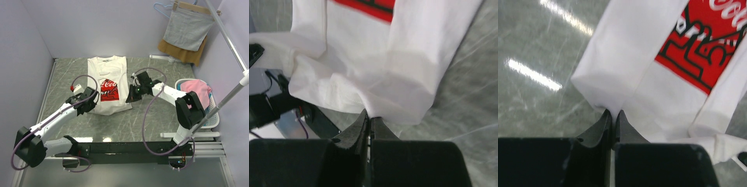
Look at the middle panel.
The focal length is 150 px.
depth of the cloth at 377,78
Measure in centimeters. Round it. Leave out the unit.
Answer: 22
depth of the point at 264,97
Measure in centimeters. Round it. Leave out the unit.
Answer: 41
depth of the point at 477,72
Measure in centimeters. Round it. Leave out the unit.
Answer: 15
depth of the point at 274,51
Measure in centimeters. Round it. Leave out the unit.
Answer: 24
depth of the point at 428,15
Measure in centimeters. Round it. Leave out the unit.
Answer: 15
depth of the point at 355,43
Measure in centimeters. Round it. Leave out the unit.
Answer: 23
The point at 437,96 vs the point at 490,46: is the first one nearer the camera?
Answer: no
